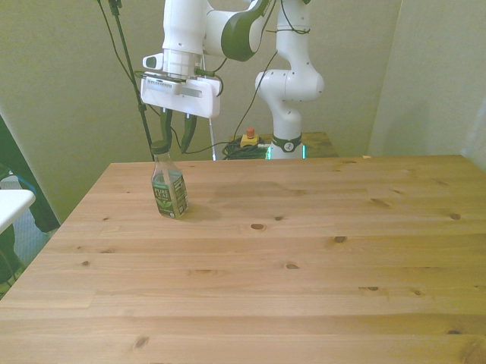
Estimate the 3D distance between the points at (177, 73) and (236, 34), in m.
0.15
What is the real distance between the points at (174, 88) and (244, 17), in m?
0.21
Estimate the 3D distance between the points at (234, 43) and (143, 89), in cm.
23.5
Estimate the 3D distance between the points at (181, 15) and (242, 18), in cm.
12.5
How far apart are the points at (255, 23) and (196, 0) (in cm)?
13.0
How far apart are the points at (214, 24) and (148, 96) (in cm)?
21.8
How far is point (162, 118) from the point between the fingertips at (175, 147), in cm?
7.4
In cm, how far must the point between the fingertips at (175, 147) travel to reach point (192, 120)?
8.8
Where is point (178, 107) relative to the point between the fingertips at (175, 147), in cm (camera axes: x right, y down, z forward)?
1.8, -8.4, -5.6
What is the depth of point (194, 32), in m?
0.61
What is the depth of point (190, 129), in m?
0.69
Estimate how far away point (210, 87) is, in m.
0.63
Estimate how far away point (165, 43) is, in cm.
61.9
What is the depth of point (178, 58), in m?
0.62
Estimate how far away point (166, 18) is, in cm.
59.9
